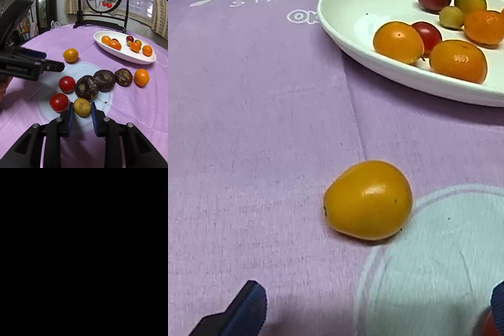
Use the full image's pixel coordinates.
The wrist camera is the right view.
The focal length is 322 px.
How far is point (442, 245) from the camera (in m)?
0.165
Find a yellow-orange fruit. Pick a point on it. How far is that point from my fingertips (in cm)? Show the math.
Where the fingertips would meet: at (376, 280), depth ≈ 13.1 cm
Yellow-orange fruit: at (367, 200), depth ≈ 14.2 cm
Ahead = object depth - fingertip depth = 14.2 - 13.1 = 1.1 cm
Right of the fingertips ≈ -0.4 cm
Down from the fingertips ≈ -3.3 cm
Total distance = sqrt(ahead^2 + right^2 + down^2) = sqrt(1.1^2 + (-0.4)^2 + (-3.3)^2) = 3.5 cm
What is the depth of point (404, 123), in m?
0.212
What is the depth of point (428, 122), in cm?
21.7
